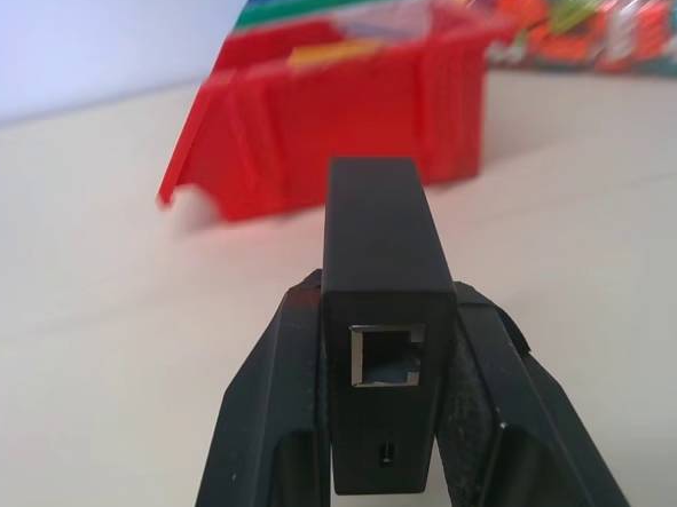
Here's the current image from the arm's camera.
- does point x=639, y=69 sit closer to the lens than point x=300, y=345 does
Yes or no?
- No.
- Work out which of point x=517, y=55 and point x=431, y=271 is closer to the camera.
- Point x=431, y=271.
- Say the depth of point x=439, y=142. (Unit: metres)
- Around 0.221 m.
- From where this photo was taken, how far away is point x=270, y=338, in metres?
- Around 0.070 m.
